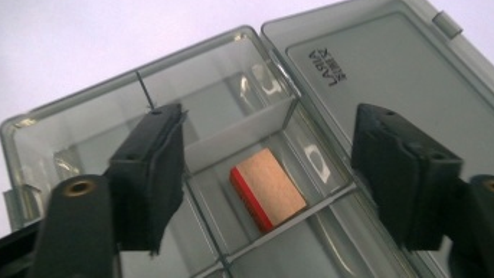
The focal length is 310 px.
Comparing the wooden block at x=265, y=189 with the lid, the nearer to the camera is the wooden block.
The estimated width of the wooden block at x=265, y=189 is 25 millimetres.
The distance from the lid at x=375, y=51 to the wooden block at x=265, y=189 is 121 millimetres.
